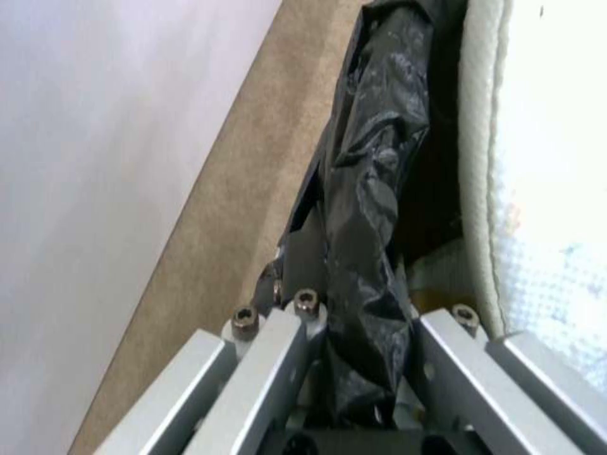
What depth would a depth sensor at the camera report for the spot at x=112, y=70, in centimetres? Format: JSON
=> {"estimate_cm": 28.3}
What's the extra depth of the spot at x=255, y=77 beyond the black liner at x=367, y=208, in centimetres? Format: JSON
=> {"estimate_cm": 60.1}
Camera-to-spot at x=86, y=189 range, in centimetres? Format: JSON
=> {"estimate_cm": 29.3}
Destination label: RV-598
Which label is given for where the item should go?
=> RV-598
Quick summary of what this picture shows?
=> A close-up wrist view of metal gripper fingers around crumpled black plastic, with a brown surface and a pale wall-like area to the left and a white textured item with a rounded edge to the right.
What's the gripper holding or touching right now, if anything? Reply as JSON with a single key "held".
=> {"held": "crumpled black plastic"}
